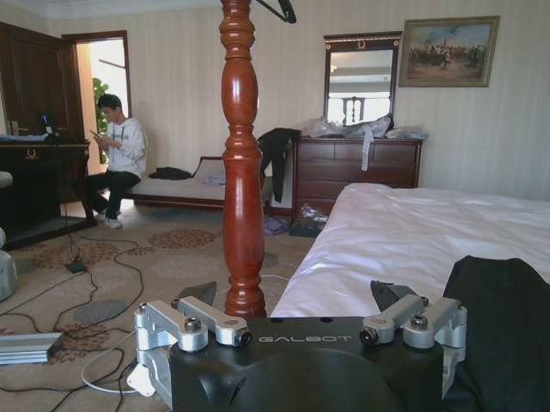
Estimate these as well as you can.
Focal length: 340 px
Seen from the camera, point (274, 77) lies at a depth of 3.63 metres.
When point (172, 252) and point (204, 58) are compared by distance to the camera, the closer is point (172, 252).
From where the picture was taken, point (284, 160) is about 3.01 metres away.
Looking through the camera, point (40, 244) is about 2.64 metres away.
